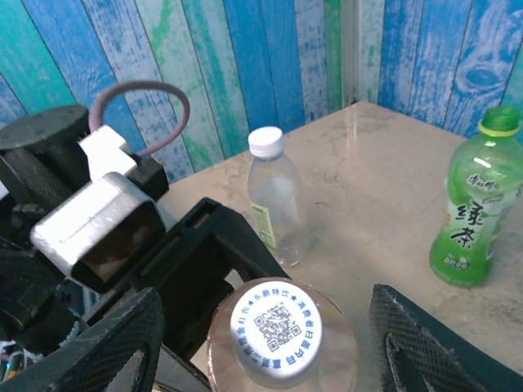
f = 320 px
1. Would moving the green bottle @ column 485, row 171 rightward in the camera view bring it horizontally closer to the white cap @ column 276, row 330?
no
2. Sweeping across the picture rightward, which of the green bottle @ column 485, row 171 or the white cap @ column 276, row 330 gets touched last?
the green bottle
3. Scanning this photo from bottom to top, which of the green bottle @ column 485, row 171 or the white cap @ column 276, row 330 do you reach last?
the green bottle
